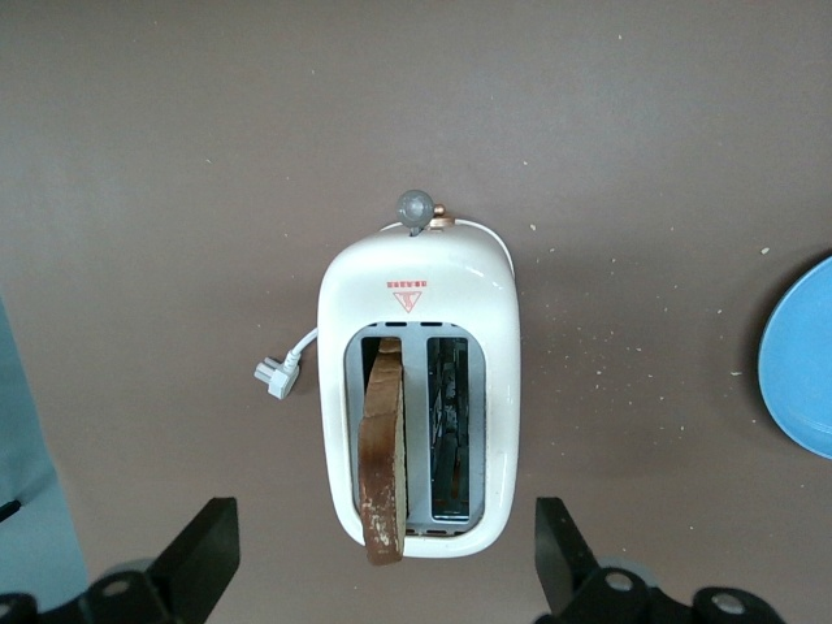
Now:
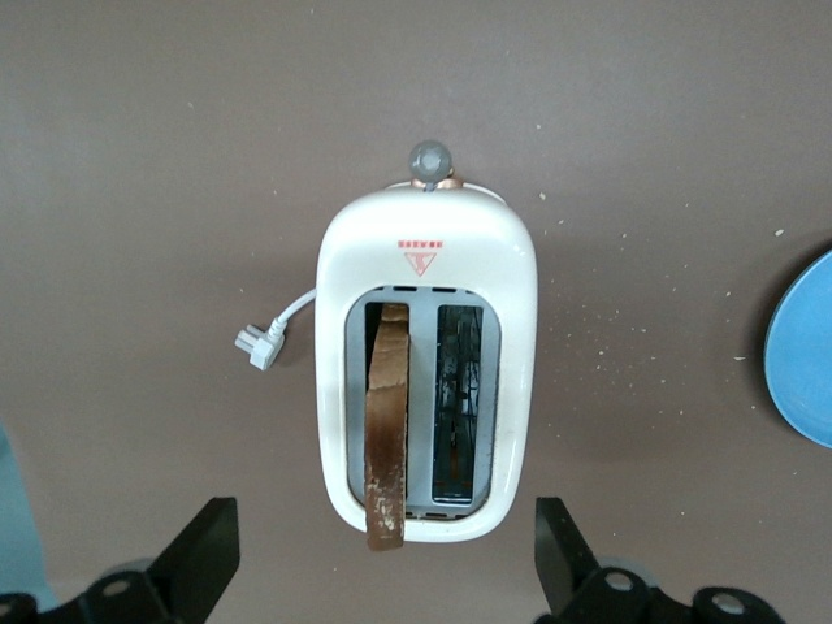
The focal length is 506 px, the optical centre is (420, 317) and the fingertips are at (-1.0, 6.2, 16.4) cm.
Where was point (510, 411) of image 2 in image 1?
[498, 432]
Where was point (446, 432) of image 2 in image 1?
[449, 453]
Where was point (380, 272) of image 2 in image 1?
[372, 310]
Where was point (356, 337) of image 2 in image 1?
[355, 368]
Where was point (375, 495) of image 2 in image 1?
[369, 512]
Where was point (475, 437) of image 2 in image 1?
[469, 457]
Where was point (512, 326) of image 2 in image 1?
[495, 355]
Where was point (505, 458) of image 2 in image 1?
[496, 476]
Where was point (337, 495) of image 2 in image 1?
[343, 513]
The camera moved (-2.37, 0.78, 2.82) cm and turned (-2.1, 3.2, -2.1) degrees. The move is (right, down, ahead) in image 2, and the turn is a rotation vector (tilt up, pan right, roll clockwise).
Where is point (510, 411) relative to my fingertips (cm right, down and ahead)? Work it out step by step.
In image 1: (498, 432)
Lens distortion: small
Without the rotation = (498, 432) rotated by (2.1, -3.2, 2.1) degrees = (465, 414)
Disparity in x = 465 - 510 = -45 px
Pixels from centre = 465 - 420 = 45 px
Depth = (focal length * move right - pixels from centre * move ahead) / disparity = (506 * (-2.37) - 45 * 2.82) / (-45) = (-1199.22 - 126.9) / (-45) = -1326.12 / (-45) = 29.5 cm
Right of the camera = (x - centre x) * depth / focal length = (510 - 420) * 29.5 / 506 = 5.2 cm
Down from the camera = (y - centre y) * depth / focal length = (411 - 317) * 29.5 / 506 = 5.5 cm
From the fingertips = (right, down, depth) - fingertips = (5.2, 5.5, 29.5) - (-1.0, 6.2, 16.4) = (6.2, -0.7, 13.1) cm
Between the fingers? no
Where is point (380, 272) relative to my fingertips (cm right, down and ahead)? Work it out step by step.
In image 1: (372, 310)
Lens distortion: small
Without the rotation = (372, 310) rotated by (2.1, -3.2, 2.1) degrees = (344, 289)
Disparity in x = 344 - 380 = -36 px
Pixels from centre = 344 - 420 = -76 px
Depth = (focal length * move right - pixels from centre * move ahead) / disparity = (506 * (-2.37) - (-76) * 2.82) / (-36) = (-1199.22 - (-214.32)) / (-36) = -984.9 / (-36) = 27.4 cm
Right of the camera = (x - centre x) * depth / focal length = (380 - 420) * 27.4 / 506 = -2.2 cm
Down from the camera = (y - centre y) * depth / focal length = (272 - 317) * 27.4 / 506 = -2.4 cm
From the fingertips = (right, down, depth) - fingertips = (-2.2, -2.4, 27.4) - (-1.0, 6.2, 16.4) = (-1.2, -8.6, 11.0) cm
Between the fingers? no
